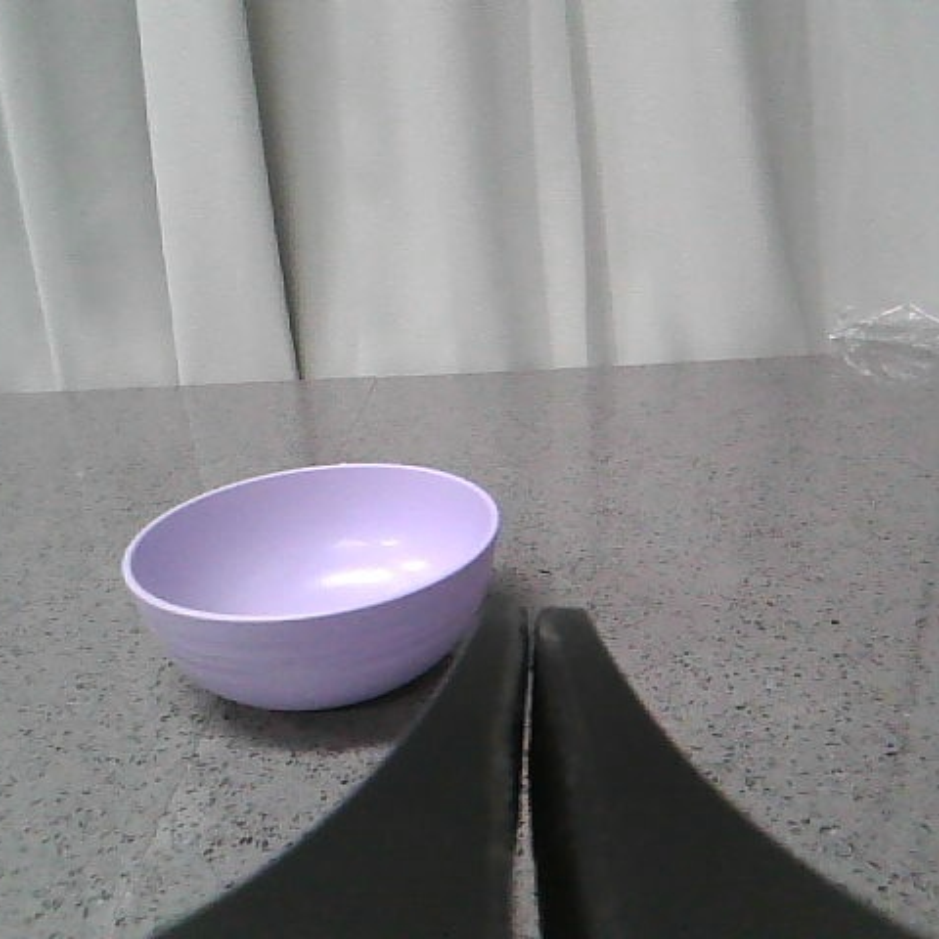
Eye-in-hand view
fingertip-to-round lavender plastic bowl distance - 30 centimetres
